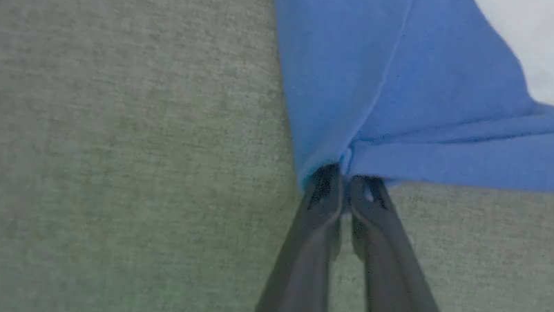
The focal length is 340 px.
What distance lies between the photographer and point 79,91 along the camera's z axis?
0.103 meters

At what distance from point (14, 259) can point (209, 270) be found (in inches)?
2.10

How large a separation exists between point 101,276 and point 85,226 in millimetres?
15

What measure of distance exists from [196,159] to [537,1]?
15.6 centimetres

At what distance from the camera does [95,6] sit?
0.102 m

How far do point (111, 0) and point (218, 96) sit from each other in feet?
0.132

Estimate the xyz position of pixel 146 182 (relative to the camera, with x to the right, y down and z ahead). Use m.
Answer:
(-0.038, 0.008, 0.107)

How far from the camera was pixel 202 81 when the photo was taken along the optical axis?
0.348ft

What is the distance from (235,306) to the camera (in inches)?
4.41

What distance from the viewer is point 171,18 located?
0.104m

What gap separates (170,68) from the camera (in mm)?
105

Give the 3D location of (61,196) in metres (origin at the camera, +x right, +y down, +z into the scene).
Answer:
(-0.060, 0.011, 0.106)

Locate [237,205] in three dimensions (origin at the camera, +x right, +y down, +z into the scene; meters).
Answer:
(-0.012, 0.015, 0.110)

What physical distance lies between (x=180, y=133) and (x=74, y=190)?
1.30 inches

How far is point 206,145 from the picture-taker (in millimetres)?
107

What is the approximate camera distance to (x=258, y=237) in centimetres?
11.1

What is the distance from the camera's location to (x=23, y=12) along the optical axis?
0.099 m

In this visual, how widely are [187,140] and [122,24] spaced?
0.124ft
